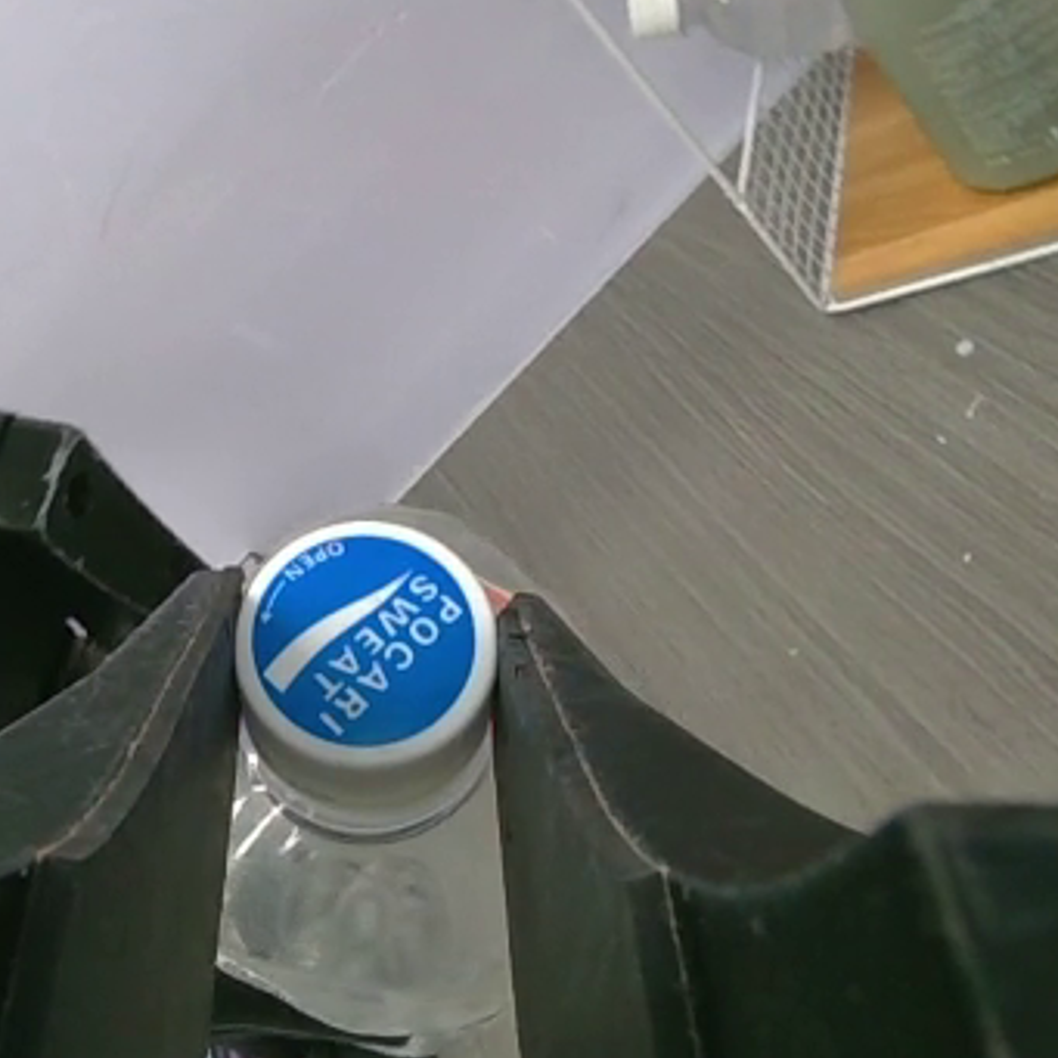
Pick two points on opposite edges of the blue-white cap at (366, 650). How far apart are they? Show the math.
Physical size ≈ 3.4 cm
Edge pixels: (366, 522), (366, 829)
Size in the image = 829 - 522 = 307 px
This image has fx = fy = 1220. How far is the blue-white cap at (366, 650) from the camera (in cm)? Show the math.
Depth = focal length × physical size / size in the image = 1220 × 3.4 / 307 = 13.5 cm
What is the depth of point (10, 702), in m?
0.21
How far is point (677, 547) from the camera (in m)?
0.54
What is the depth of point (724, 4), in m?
0.51
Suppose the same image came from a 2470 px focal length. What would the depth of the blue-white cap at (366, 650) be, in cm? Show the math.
Depth = focal length × physical size / size in the image = 2470 × 3.4 / 307 = 27.4 cm
